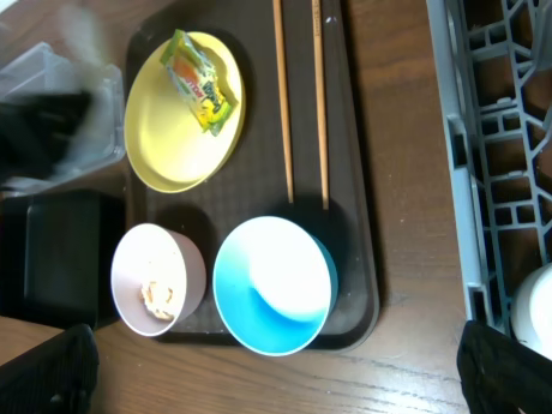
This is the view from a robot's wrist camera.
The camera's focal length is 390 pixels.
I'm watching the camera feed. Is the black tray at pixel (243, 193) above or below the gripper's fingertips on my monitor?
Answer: In the image, the black tray at pixel (243, 193) is above the gripper's fingertips.
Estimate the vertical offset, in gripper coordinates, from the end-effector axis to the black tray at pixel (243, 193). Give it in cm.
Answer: The up/down offset of the black tray at pixel (243, 193) from the tool axis, in the tool frame, is 8.1 cm down.
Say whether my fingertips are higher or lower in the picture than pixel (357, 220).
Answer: In the picture, the fingertips appear lower than pixel (357, 220).
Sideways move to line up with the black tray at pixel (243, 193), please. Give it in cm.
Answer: 3.1 cm left to line up with the black tray at pixel (243, 193).
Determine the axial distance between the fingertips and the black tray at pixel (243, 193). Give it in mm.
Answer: Close to 314 mm.
